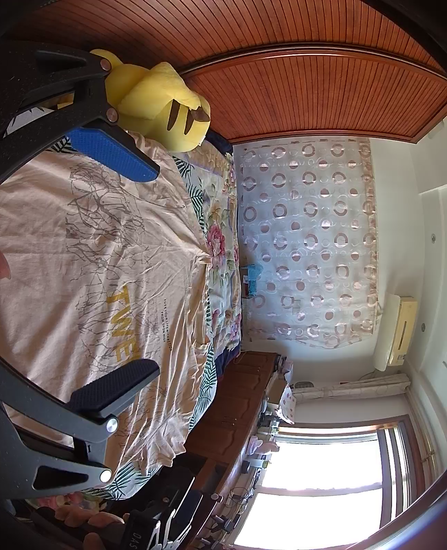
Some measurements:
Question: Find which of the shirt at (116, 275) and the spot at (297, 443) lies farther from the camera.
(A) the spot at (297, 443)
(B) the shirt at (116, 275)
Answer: (A)

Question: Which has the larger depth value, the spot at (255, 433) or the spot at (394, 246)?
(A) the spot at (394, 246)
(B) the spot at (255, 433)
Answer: (A)

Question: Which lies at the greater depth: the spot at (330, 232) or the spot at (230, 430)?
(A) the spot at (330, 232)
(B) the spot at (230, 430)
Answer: (A)

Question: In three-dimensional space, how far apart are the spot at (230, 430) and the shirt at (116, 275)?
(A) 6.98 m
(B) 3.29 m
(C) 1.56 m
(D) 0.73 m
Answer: (C)

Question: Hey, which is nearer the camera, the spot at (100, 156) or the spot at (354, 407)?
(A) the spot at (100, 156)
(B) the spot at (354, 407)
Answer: (A)

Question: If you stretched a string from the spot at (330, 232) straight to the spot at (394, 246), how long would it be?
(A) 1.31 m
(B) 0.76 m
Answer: (B)

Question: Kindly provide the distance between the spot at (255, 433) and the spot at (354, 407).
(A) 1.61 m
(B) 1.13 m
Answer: (B)

